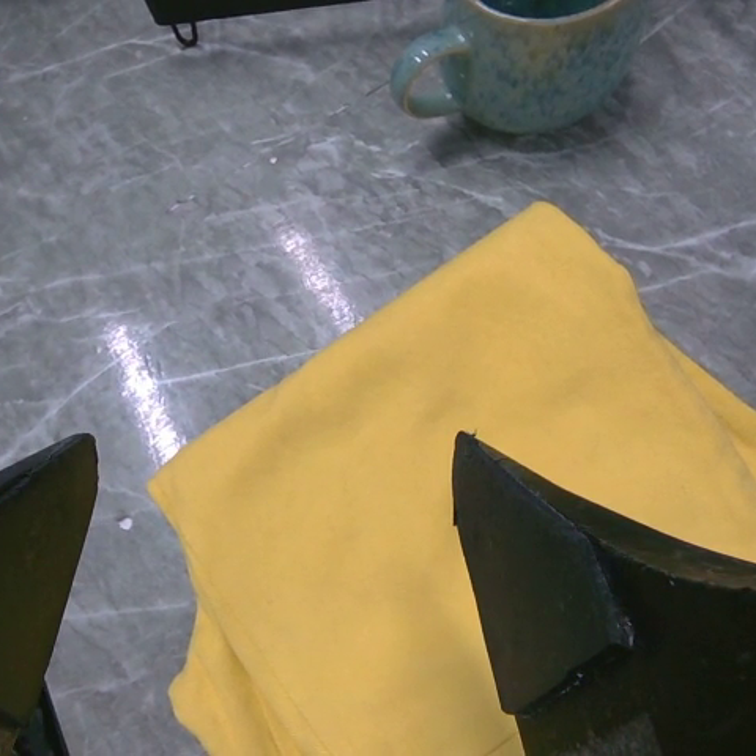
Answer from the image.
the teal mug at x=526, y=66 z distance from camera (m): 0.313
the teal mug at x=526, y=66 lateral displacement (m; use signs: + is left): -0.123
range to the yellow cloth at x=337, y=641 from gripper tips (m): 0.163
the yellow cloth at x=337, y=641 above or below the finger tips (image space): below
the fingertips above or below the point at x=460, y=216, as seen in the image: below
